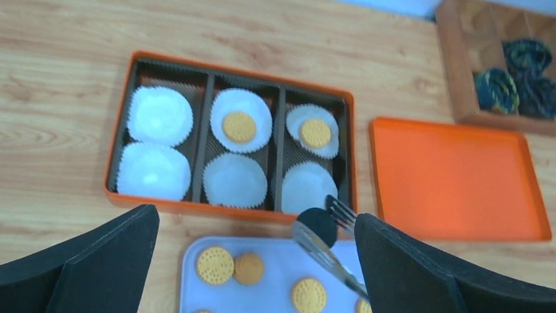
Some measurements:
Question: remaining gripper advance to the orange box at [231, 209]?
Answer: Something like 0.155 m.

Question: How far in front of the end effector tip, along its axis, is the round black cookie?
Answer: 0.111 m in the pointing direction.

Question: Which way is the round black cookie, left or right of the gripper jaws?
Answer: The answer is right.

